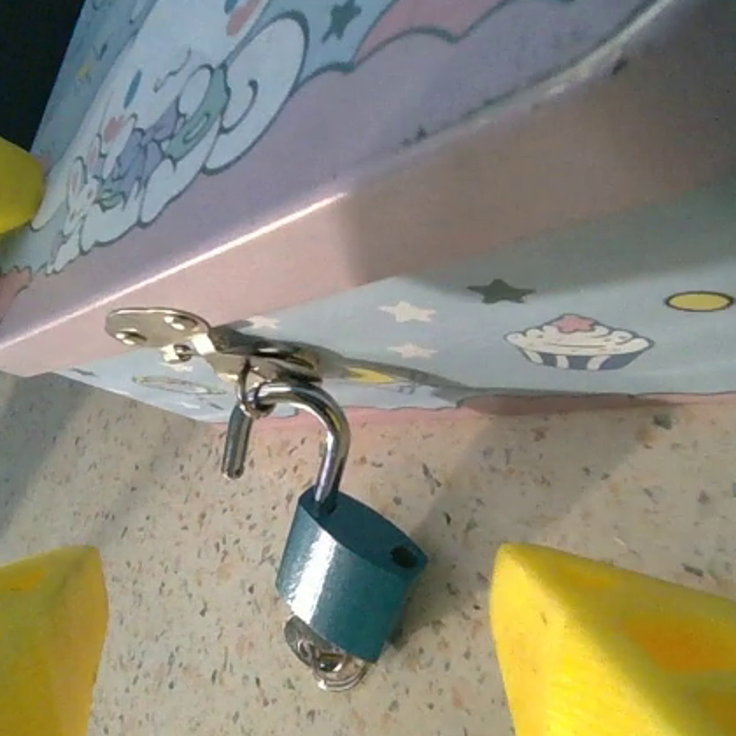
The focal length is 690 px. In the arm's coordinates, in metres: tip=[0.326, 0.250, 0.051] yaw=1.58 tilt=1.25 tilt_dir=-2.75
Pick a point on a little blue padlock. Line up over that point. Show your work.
Little blue padlock: pixel (346, 572)
Spot straight below the gripper: (484, 622)
Offset right in the picture ≈ -0.012 m
Offset up in the picture ≈ 0.008 m
Picture right, in the arm's axes = (cos(yaw), sin(yaw)) = (cos(1.58), sin(1.58)) = (-0.009, 1.000)
Picture up, in the arm's axes = (-sin(yaw), cos(yaw)) = (-1.000, -0.009)
Move = offset right × picture right + offset up × picture up = -0.012 × (-0.009, 1.000) + 0.008 × (-1.000, -0.009) = (-0.008, -0.012) m
Target = tip + move = (0.326, 0.250) + (-0.008, -0.012) = (0.318, 0.238) m
Length of the move = √((-0.008)² + (-0.012)²) = 0.014 m
Already lined up (within 0.02 m)? 0.014 < 0.02, so yes
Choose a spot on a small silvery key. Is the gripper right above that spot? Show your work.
Small silvery key: pixel (328, 663)
Spot straight below the gripper: (484, 622)
Offset right in the picture ≈ -0.034 m
Offset up in the picture ≈ -0.003 m
Picture right, in the arm's axes = (cos(yaw), sin(yaw)) = (cos(1.58), sin(1.58)) = (-0.009, 1.000)
Picture up, in the arm's axes = (-sin(yaw), cos(yaw)) = (-1.000, -0.009)
Move = offset right × picture right + offset up × picture up = -0.034 × (-0.009, 1.000) + (-0.003) × (-1.000, -0.009) = (0.003, -0.034) m
Target = tip + move = (0.326, 0.250) + (0.003, -0.034) = (0.329, 0.216) m
Length of the move = √(0.003² + (-0.034)²) = 0.034 m
Lined up (within 0.02 m)? 0.034 ≥ 0.02, so no
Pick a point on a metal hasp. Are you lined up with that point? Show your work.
Metal hasp: pixel (183, 332)
Spot straight below the gripper: (484, 622)
Offset right in the picture ≈ -0.004 m
Offset up in the picture ≈ 0.034 m
Picture right, in the arm's axes = (cos(yaw), sin(yaw)) = (cos(1.58), sin(1.58)) = (-0.009, 1.000)
Picture up, in the arm's axes = (-sin(yaw), cos(yaw)) = (-1.000, -0.009)
Move = offset right × picture right + offset up × picture up = -0.004 × (-0.009, 1.000) + 0.034 × (-1.000, -0.009) = (-0.034, -0.004) m
Target = tip + move = (0.326, 0.250) + (-0.034, -0.004) = (0.292, 0.246) m
Length of the move = √((-0.034)² + (-0.004)²) = 0.034 m
Lined up (within 0.02 m)? 0.034 ≥ 0.02, so no
